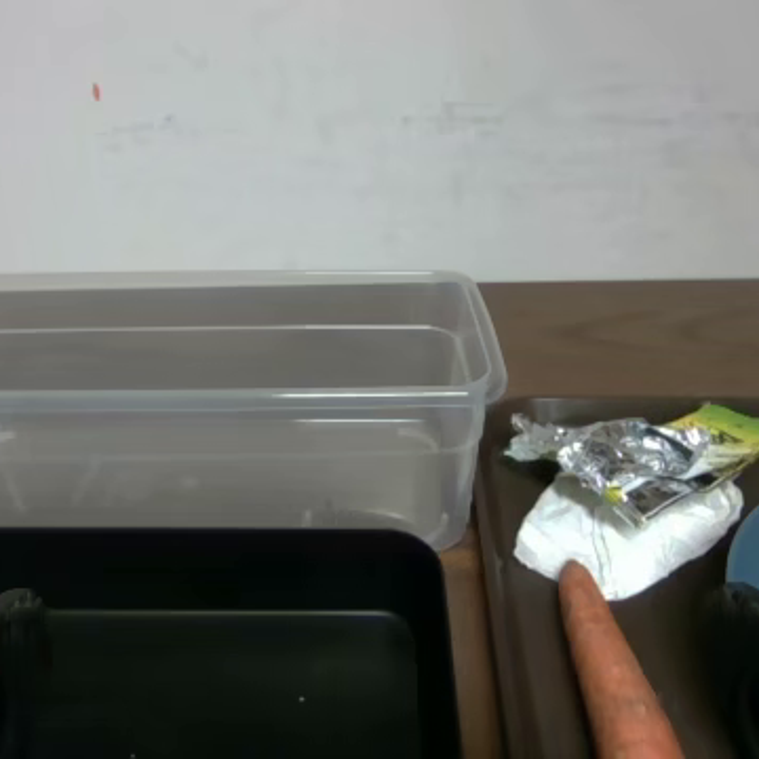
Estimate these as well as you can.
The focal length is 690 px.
How far does the carrot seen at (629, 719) sit to either side of the jaws, in cm?
Right by 8.6 centimetres
Approach-axis distance from fingertips to the carrot, please. [cm]
8.6 centimetres
vertical offset of the carrot from the tool axis in the gripper frame, in cm?
Down by 13.3 centimetres
